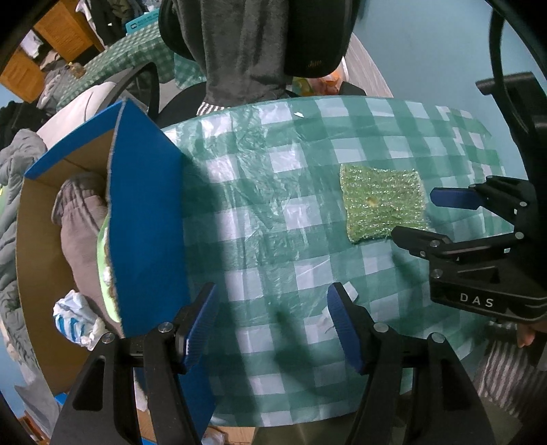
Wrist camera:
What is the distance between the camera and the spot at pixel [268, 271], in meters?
0.201

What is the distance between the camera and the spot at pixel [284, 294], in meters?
0.198

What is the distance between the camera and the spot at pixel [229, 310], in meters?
0.198

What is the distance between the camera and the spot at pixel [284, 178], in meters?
0.210

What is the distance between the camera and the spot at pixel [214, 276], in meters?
0.202

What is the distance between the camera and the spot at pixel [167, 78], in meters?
1.029

